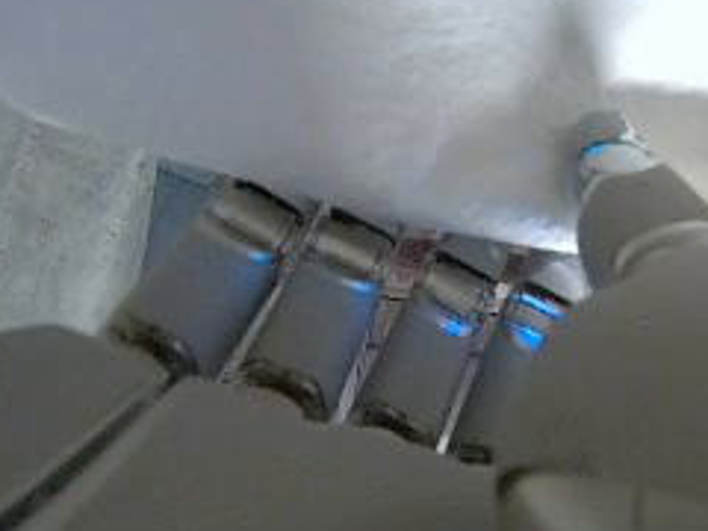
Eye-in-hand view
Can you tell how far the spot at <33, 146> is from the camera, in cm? It's roughly 64.3 cm from the lens.
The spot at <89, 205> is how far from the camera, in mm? Maybe 745 mm.
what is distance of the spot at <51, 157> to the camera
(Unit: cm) Roughly 66.8 cm.
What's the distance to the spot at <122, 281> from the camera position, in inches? 33.1 in.
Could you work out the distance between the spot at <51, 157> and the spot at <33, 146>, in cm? Just about 2.6 cm.
